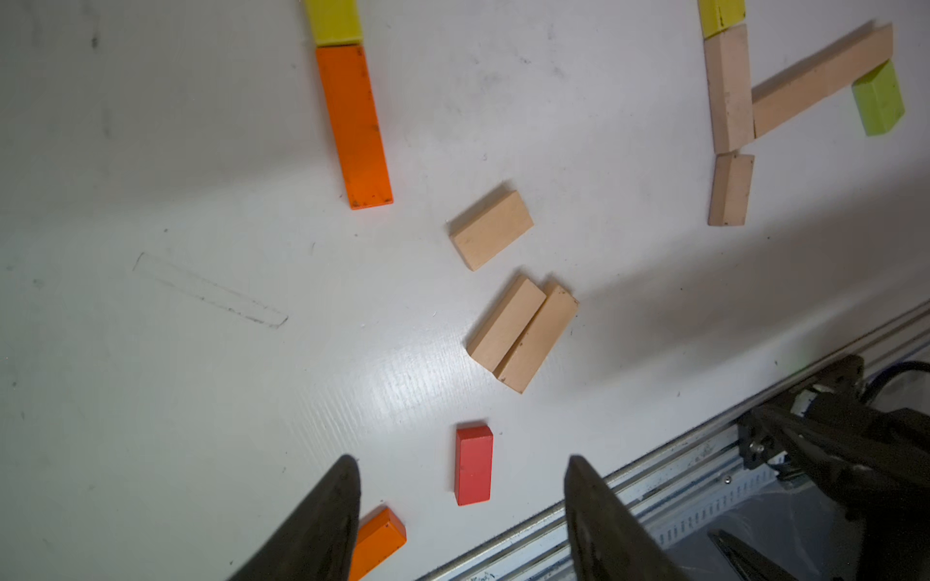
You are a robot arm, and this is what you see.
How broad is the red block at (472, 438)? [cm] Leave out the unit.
3.1
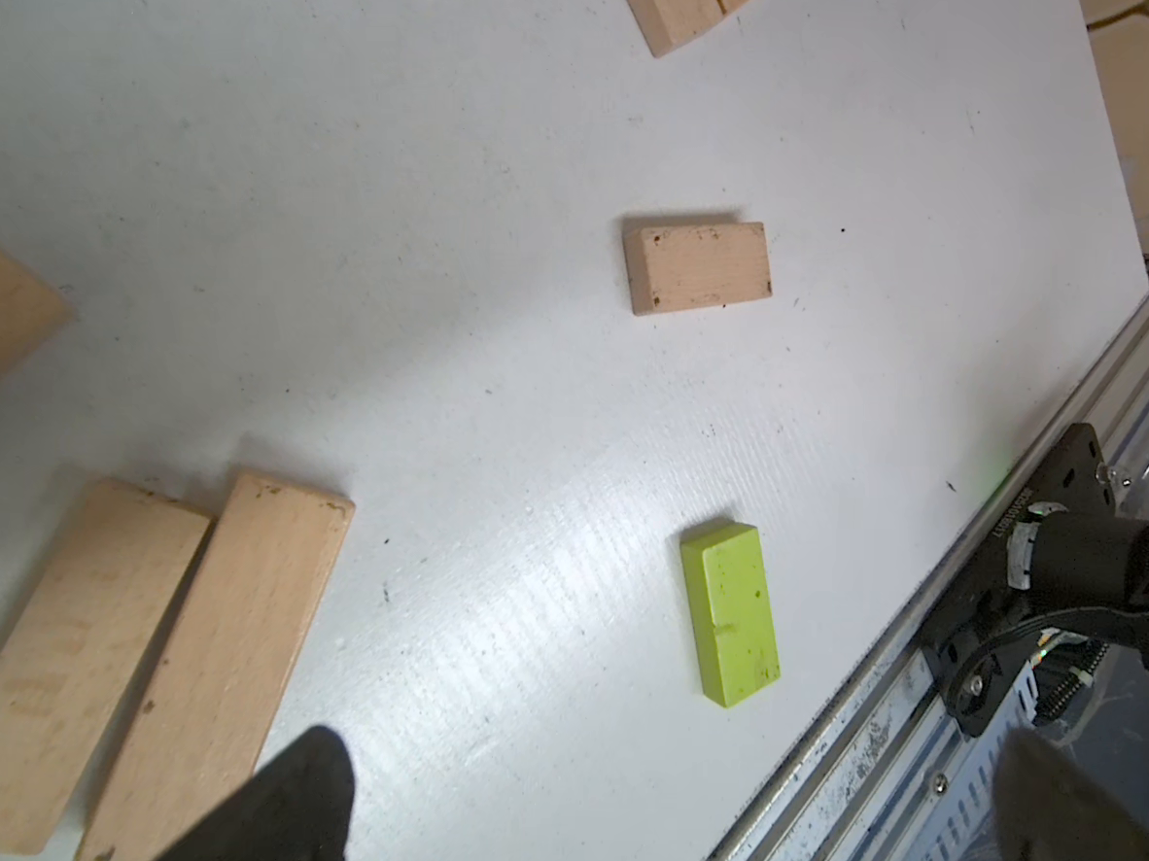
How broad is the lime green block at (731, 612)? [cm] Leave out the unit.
3.2
